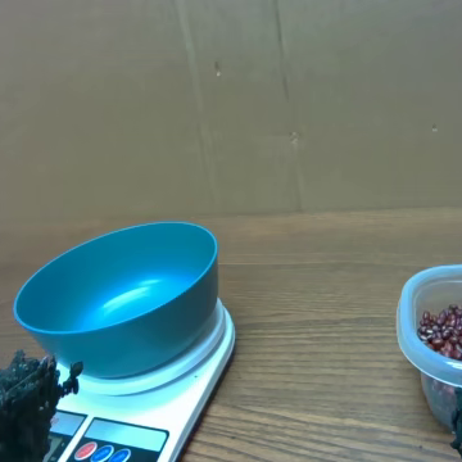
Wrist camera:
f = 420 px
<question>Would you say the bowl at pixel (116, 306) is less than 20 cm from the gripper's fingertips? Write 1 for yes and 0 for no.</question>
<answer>0</answer>
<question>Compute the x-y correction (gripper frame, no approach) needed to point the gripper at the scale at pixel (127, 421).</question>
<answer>10.1 cm to the left and 18.4 cm down</answer>
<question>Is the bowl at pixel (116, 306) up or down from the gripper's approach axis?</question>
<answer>down</answer>
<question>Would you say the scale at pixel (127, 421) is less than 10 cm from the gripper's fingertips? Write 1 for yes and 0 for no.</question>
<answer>0</answer>
